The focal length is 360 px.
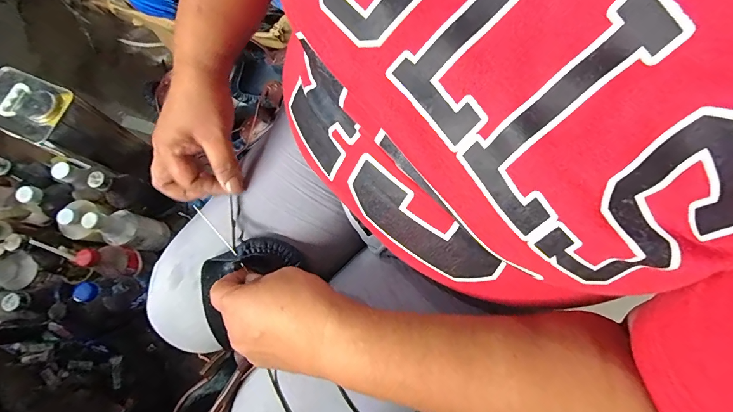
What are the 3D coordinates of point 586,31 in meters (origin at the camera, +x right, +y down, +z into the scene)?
(0.076, -0.061, 0.123)

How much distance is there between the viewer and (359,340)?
21.8cm

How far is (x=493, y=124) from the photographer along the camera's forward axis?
14.1 centimetres

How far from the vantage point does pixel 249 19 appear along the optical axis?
1.029 feet

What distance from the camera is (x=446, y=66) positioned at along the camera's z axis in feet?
0.482

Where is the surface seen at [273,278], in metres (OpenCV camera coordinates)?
(-0.068, 0.053, 0.260)

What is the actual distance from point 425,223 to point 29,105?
750mm

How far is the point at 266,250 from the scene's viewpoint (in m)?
0.326

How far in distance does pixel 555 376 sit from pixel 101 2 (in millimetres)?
1056

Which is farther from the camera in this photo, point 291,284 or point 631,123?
point 291,284

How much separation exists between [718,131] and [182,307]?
0.376 m

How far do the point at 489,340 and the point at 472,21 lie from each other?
169mm

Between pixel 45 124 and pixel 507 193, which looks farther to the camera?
pixel 45 124

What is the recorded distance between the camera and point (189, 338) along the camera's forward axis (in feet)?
1.150

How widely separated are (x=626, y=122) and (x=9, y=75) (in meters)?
0.907

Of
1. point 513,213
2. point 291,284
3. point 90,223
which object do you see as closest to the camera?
point 513,213

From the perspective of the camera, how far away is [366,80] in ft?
0.538

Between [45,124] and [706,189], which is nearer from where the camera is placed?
[706,189]

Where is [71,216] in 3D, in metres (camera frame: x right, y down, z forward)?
(-0.530, 0.019, 0.639)

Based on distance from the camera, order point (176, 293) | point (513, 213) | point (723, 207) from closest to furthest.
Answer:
point (723, 207)
point (513, 213)
point (176, 293)

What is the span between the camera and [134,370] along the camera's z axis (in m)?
0.687

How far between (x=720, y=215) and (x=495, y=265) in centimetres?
11.6

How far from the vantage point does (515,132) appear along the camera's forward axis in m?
0.136
